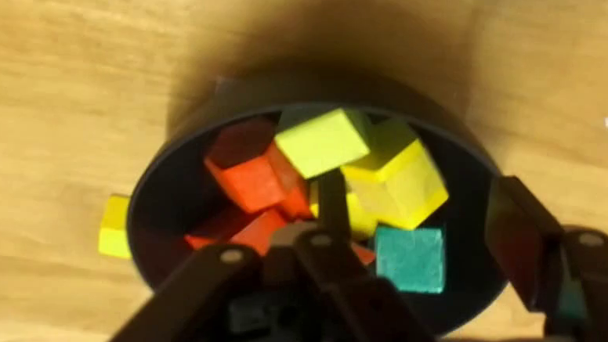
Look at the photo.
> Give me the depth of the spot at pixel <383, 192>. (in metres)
~0.256 m.
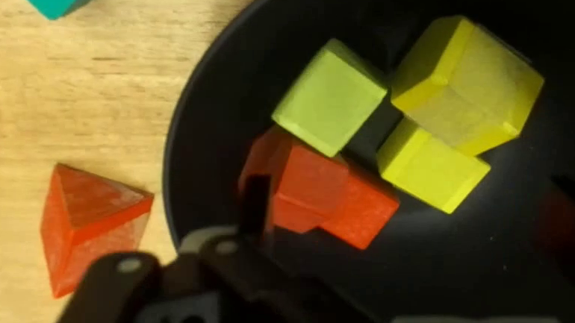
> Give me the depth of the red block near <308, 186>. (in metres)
~0.208 m.
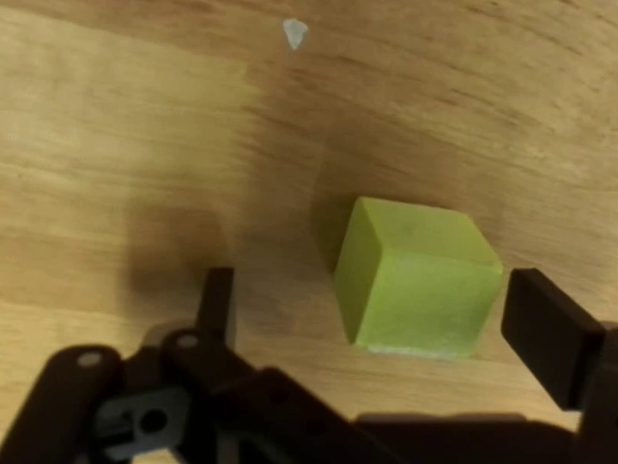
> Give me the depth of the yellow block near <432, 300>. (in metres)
~0.140 m.
